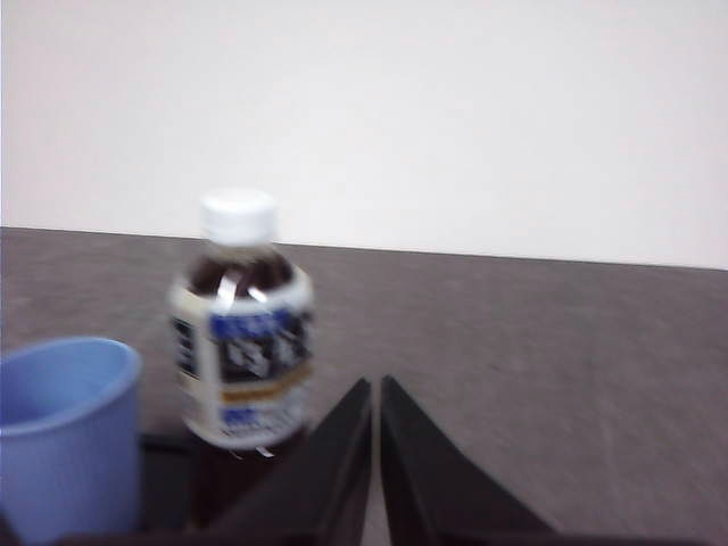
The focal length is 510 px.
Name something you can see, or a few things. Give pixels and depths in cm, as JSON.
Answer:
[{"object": "dark bottle", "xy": [241, 324], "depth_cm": 21.2}]

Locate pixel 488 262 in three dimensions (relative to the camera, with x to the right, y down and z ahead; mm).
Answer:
(161, -13, 715)

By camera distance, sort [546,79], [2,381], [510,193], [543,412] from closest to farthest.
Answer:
1. [2,381]
2. [543,412]
3. [546,79]
4. [510,193]

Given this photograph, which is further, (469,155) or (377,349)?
(469,155)

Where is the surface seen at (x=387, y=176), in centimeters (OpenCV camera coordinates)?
(2.0, -13.0, 70.4)

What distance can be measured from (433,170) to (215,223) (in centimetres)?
51.4

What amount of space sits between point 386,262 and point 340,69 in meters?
0.26

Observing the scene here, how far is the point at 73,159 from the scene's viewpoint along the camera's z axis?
29.06 inches

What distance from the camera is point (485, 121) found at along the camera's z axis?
664mm

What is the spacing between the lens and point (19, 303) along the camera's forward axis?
565 mm

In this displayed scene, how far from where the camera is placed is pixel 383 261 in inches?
27.88

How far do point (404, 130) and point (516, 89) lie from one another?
0.488 ft

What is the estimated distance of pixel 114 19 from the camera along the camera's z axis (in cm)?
65.8

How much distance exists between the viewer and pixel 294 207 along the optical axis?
28.87 inches

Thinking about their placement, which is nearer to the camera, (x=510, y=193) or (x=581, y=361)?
(x=581, y=361)

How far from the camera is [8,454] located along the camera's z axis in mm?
228

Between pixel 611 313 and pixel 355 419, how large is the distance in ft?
1.82

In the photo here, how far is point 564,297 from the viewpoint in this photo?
0.62 metres
